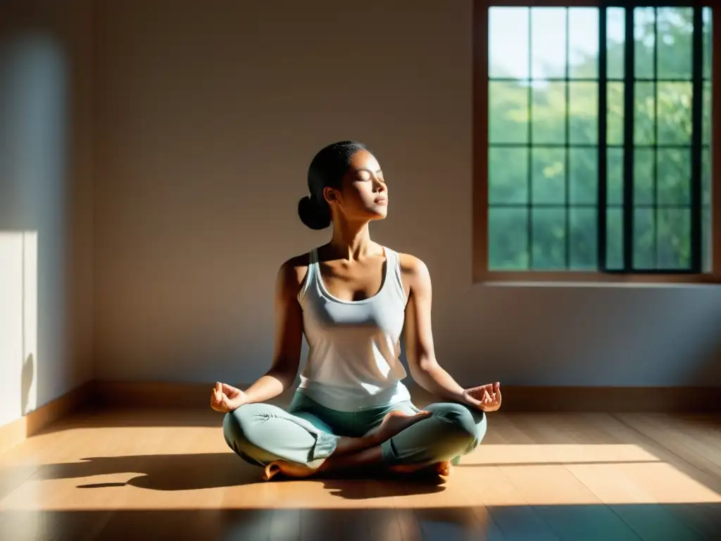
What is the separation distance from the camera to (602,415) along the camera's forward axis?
3.87 m

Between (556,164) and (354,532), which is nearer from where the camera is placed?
(354,532)

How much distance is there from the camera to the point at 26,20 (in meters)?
3.23

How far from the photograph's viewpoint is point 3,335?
3.08 metres

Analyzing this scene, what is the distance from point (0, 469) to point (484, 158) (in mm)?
2518

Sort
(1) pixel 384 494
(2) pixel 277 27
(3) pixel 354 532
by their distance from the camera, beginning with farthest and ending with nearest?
(2) pixel 277 27 > (1) pixel 384 494 > (3) pixel 354 532

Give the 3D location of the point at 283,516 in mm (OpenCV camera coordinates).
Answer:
(-197, 628, 2193)

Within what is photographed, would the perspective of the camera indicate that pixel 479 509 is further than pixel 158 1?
No

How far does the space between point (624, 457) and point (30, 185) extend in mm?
2419

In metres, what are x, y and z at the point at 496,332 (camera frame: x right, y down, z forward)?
(0.63, 0.29, 4.01)

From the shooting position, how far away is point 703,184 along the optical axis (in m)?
4.17

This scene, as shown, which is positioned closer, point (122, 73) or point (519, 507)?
point (519, 507)

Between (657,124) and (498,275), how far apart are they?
3.47 feet

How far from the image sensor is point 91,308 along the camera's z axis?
4.02m

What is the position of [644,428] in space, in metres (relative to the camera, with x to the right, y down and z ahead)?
(1.17, 0.65, 3.55)

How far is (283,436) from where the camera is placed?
2527 mm

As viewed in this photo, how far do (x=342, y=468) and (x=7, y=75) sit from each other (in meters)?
1.85

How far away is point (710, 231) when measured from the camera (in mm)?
4156

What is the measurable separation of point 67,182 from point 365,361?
1747mm

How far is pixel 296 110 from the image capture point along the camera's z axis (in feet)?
13.1

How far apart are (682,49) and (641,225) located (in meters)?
0.88

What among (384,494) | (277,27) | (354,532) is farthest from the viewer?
(277,27)

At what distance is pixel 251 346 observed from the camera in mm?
4016
